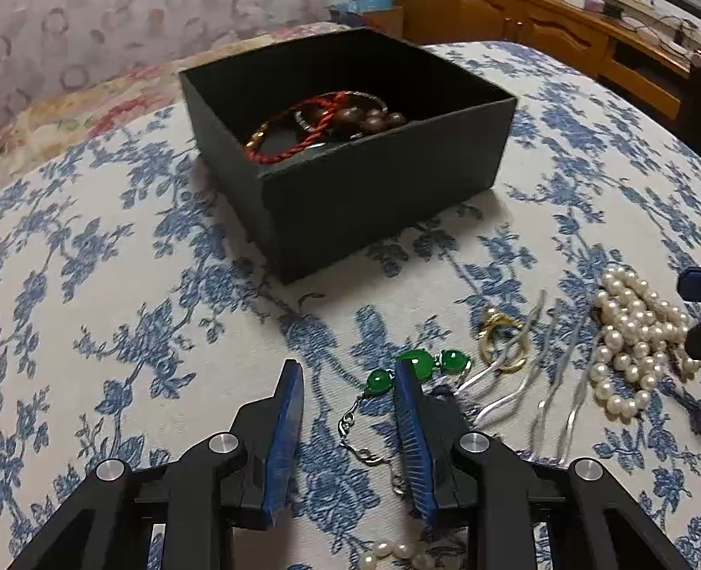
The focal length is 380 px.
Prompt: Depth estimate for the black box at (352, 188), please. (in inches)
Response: 5.3 inches

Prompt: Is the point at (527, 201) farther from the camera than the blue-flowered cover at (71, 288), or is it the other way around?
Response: The point at (527, 201)

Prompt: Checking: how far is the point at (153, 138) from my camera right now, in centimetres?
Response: 23.4 centimetres

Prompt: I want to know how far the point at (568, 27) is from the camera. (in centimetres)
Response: 94.6 centimetres

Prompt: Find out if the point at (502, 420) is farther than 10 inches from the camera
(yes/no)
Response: No

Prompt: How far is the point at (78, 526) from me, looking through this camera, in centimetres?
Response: 5.0 centimetres

